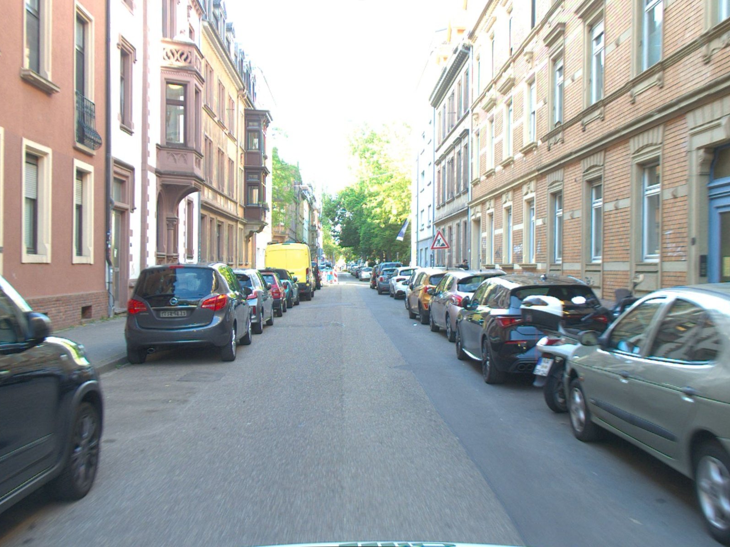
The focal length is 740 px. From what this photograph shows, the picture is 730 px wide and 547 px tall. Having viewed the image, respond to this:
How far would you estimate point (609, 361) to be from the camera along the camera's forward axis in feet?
20.4

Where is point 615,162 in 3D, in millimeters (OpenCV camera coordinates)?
(5522, -2328, 16298)

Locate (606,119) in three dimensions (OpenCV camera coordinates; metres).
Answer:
(5.49, -3.35, 16.80)

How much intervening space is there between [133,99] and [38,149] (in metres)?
7.32

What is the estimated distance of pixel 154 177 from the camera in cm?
2310

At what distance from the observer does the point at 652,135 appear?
47.0 ft

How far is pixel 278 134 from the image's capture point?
72.9 m

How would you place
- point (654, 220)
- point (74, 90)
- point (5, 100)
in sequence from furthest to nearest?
point (74, 90)
point (654, 220)
point (5, 100)

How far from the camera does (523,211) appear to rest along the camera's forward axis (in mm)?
24546

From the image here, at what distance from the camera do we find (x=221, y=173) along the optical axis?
37639 millimetres

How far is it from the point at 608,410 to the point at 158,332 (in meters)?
7.61

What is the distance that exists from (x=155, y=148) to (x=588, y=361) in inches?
748

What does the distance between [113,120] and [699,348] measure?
686 inches

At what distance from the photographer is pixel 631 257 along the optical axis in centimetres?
1547

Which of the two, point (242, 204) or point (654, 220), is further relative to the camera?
point (242, 204)

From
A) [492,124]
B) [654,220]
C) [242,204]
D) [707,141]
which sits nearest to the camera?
[707,141]

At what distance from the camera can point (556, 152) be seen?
2073 centimetres

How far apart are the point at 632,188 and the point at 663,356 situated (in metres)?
10.8

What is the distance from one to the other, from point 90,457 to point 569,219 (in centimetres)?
1657

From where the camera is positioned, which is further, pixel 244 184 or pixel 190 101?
pixel 244 184

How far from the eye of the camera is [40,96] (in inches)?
575

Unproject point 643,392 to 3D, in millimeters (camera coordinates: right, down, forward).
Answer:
(2048, 837, 5439)

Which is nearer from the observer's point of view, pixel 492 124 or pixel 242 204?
pixel 492 124
